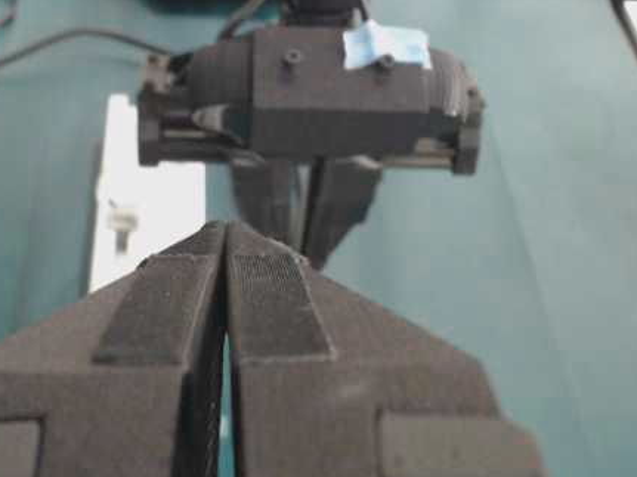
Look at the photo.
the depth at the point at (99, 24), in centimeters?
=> 67.9 centimeters or so.
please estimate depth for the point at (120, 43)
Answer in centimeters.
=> Its depth is about 66.8 centimeters.
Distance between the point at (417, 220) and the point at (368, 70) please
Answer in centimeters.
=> Roughly 24.2 centimeters.
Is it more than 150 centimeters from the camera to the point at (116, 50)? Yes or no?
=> no
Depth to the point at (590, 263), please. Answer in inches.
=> Roughly 22.5 inches.
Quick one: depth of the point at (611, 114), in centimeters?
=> Estimated at 67.1 centimeters.
